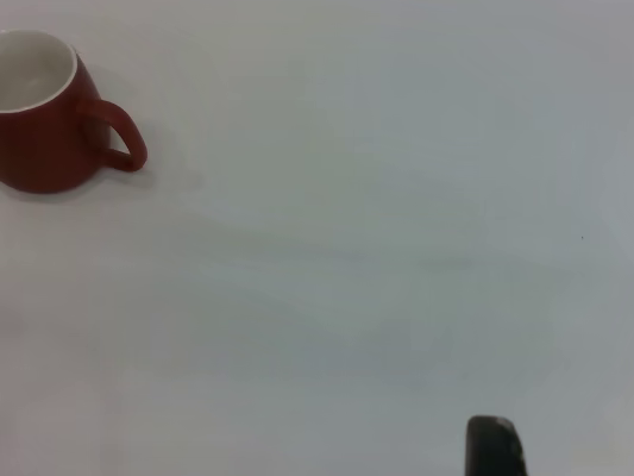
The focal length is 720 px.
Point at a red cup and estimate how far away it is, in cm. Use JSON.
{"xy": [55, 113], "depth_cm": 48.0}
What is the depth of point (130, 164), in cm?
54.0
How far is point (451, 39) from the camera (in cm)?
66.4
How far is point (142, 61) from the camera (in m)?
0.62
